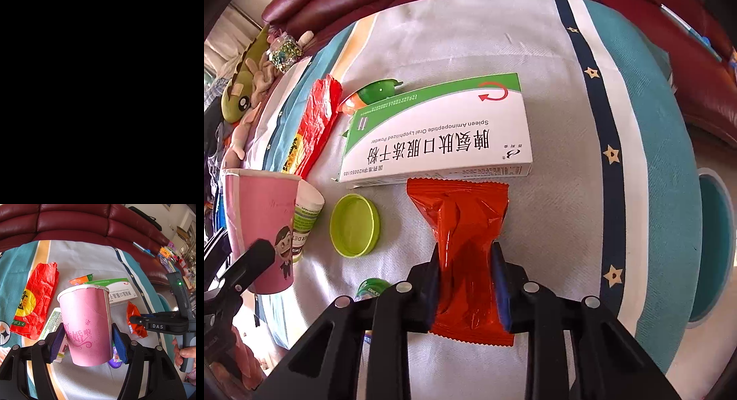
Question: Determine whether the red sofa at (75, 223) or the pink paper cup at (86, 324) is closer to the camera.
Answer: The pink paper cup

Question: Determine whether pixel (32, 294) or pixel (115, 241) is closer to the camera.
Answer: Pixel (32, 294)

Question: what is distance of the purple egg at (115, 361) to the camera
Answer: About 0.164 meters

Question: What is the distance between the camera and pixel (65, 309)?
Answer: About 0.094 meters

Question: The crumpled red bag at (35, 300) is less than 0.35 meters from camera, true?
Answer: Yes

